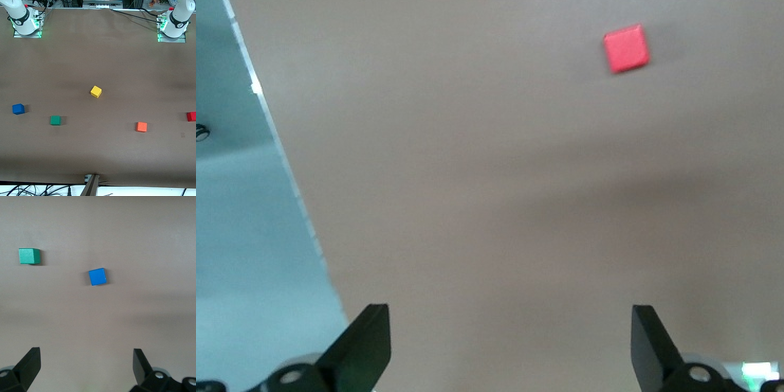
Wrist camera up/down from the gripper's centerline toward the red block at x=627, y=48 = up
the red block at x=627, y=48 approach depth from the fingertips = 37 centimetres
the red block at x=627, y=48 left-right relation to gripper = right
